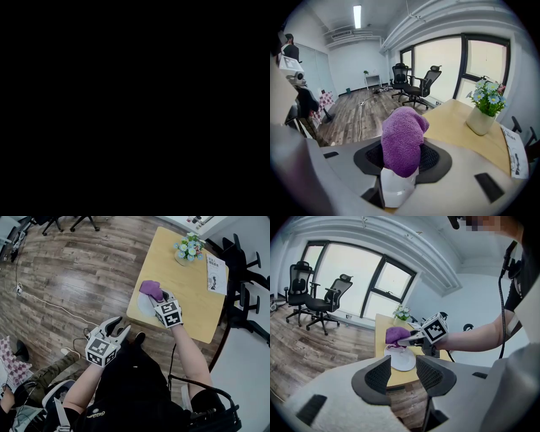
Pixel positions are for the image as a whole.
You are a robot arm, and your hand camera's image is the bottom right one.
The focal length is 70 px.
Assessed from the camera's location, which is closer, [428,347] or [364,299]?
[428,347]

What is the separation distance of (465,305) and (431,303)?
0.916 meters

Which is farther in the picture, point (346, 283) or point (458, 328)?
point (458, 328)

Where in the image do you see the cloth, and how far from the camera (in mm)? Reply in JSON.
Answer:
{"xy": [396, 334], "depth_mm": 266}

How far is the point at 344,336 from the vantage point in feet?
3.204

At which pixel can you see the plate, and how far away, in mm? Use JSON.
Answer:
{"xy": [402, 360], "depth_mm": 272}

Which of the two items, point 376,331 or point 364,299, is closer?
point 376,331

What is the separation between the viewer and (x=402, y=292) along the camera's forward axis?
1.766 meters

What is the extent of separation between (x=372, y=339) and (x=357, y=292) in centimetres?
122.4

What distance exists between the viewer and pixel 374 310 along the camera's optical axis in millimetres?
1738

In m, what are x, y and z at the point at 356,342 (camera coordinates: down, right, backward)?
(0.338, -0.867, -1.027)

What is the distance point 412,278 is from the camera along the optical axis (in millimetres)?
1611

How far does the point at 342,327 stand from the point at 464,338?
1782 millimetres

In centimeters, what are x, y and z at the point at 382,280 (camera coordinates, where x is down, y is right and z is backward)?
(-109.0, -55.8, -145.9)

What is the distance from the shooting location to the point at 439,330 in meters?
0.190

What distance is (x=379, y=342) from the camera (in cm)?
32.0

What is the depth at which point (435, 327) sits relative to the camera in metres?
0.192

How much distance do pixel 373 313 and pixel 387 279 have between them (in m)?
1.005

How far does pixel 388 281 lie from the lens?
1524 millimetres
